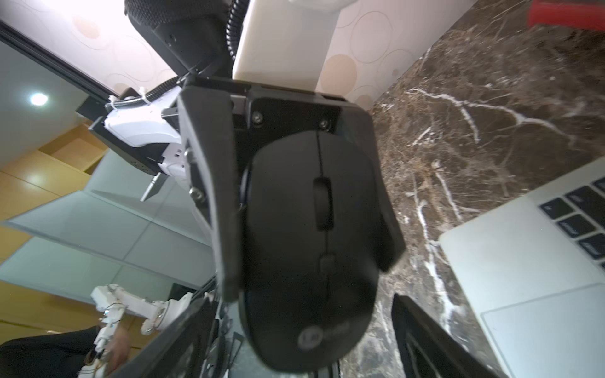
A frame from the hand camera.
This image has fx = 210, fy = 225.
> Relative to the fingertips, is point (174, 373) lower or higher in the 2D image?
Lower.
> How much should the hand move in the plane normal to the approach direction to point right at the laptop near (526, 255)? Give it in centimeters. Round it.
21cm right; 5cm down.
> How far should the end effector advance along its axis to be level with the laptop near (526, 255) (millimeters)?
Approximately 88mm.
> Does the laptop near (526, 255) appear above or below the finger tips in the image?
Above.
